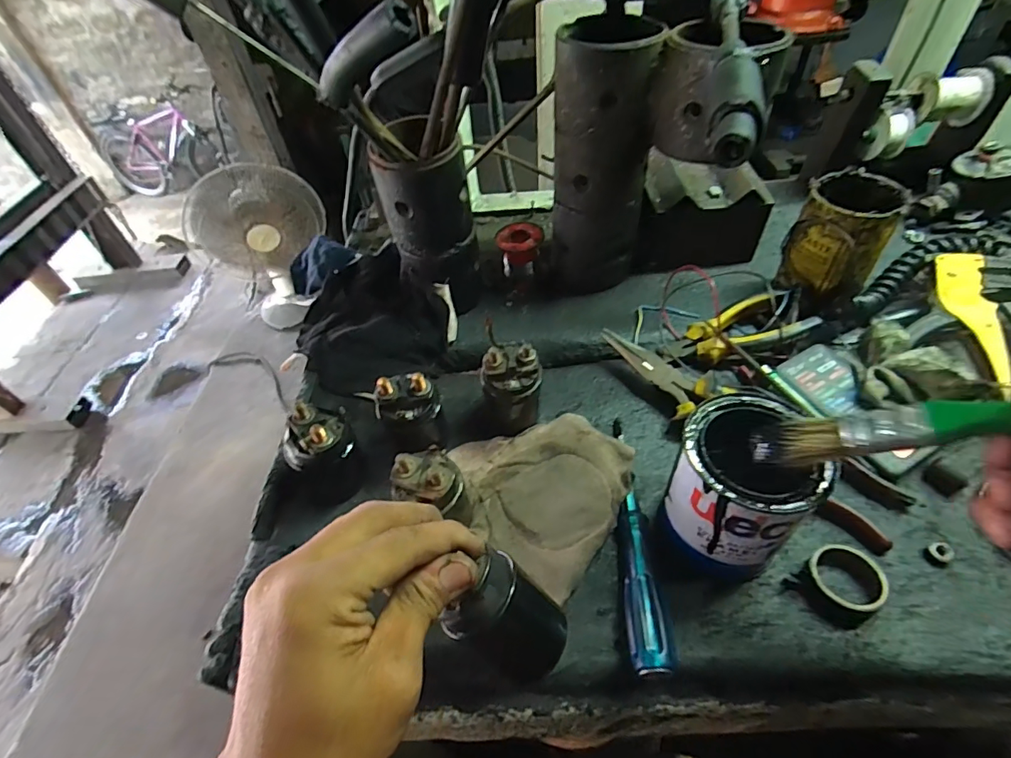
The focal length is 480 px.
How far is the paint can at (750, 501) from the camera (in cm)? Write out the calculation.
Edge pixels: (797, 415), (674, 559)
True span parallel to the image plane ≈ 12.6 cm
Apparent span = √((797 − 674)² + (559 − 415)²) = 189 px
Depth = focal length × true span / apparent span = 480 × 12.6 / 189 = 32.0 cm
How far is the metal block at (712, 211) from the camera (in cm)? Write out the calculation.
Edge pixels: (641, 210), (772, 210)
True span parallel to the image plane ≈ 14.2 cm
Apparent span = 772 − 641 = 131 px
Depth = focal length × true span / apparent span = 480 × 14.2 / 131 = 52.0 cm
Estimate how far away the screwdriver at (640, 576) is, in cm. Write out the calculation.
Edge pixels: (629, 491), (666, 675)
True span parallel to the image plane ≈ 12.6 cm
Apparent span = √((666 − 629)² + (675 − 491)²) = 188 px
Depth = focal length × true span / apparent span = 480 × 12.6 / 188 = 32.2 cm
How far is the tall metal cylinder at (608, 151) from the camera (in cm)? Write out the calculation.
Edge pixels: (614, 12), (573, 293)
True span parallel to the image plane ≈ 27.4 cm
Apparent span = √((614 − 573)² + (293 − 12)²) = 284 px
Depth = focal length × true span / apparent span = 480 × 27.4 / 284 = 46.3 cm
